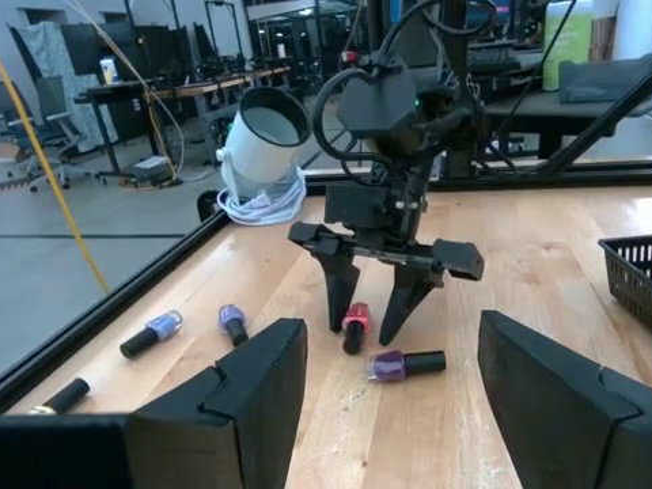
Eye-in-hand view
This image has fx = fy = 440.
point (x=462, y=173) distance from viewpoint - 0.733 m.
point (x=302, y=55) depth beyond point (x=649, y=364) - 3.785 m.
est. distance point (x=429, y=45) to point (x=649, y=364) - 0.331 m.
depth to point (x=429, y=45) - 0.413 m.
